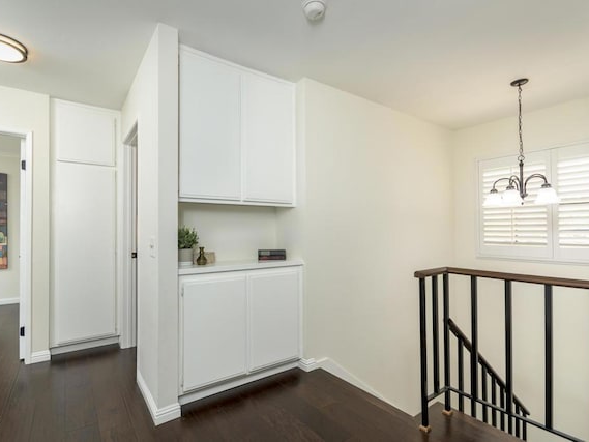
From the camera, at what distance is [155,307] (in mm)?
2000

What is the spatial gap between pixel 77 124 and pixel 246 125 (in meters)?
1.84

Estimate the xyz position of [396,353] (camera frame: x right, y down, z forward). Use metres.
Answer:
(1.11, 1.44, 3.47)

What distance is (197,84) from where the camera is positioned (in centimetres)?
226

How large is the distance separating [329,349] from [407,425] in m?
0.95

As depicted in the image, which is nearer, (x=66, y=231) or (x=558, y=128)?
(x=66, y=231)

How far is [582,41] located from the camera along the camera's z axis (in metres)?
2.31

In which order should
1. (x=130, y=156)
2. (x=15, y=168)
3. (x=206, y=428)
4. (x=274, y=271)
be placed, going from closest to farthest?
(x=206, y=428) < (x=274, y=271) < (x=130, y=156) < (x=15, y=168)

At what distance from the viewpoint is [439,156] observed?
416 cm

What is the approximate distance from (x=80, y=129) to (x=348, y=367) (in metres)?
3.48

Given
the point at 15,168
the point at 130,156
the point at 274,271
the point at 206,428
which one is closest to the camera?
the point at 206,428

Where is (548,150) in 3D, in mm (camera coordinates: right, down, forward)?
(2815, -783, 3603)

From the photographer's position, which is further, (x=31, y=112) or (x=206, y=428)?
(x=31, y=112)

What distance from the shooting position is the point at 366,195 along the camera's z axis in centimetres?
323

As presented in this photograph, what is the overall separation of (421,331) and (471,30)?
2.03 meters

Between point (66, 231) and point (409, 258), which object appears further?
point (409, 258)

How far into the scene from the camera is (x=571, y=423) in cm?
331

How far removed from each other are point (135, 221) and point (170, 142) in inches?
63.7

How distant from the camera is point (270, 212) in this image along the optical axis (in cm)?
307

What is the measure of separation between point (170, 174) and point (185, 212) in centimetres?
64

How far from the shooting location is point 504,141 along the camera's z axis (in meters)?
3.95

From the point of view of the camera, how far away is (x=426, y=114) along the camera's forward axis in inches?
148

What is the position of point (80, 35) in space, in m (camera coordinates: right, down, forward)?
(-1.40, -1.21, 2.01)
